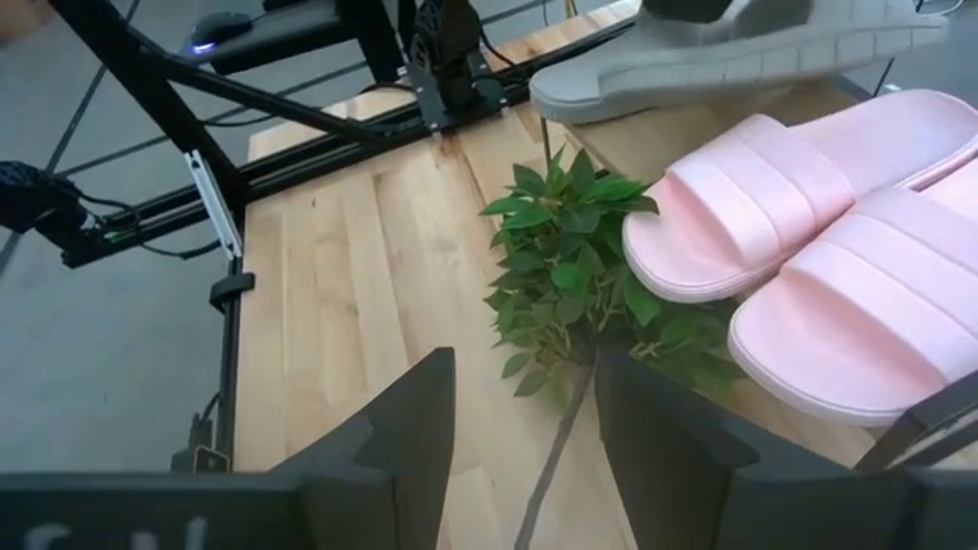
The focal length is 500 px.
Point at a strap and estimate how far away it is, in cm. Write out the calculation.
Pixel: (761, 182)
Edge pixels: (714, 223), (810, 145)
Span in the image = sqrt((810 - 714)^2 + (223 - 145)^2) = 124 px
Physical span: about 7.4 cm
Depth = focal length * physical span / span in the image = 500 * 7.4 / 124 = 29.8 cm
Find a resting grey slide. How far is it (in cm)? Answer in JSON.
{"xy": [780, 43], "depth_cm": 35.6}
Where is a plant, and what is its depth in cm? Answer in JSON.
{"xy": [572, 303], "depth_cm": 36.2}
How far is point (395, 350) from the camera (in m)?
0.531
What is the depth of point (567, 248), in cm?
34.9
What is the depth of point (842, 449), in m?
0.378
